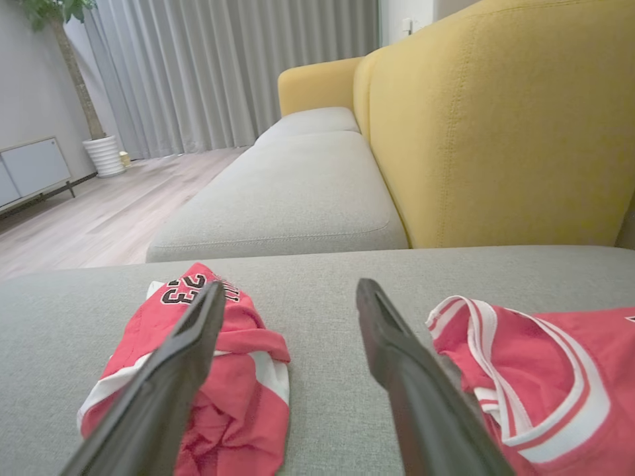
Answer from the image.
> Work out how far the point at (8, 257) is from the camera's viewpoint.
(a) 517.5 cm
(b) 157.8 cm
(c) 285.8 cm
b
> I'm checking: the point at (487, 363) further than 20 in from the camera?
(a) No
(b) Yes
a
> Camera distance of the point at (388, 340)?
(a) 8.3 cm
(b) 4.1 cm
a
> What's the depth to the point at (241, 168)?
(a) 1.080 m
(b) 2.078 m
a
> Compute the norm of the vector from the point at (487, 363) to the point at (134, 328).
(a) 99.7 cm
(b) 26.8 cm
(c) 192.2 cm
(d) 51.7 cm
b
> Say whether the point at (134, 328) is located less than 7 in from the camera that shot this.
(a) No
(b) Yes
a
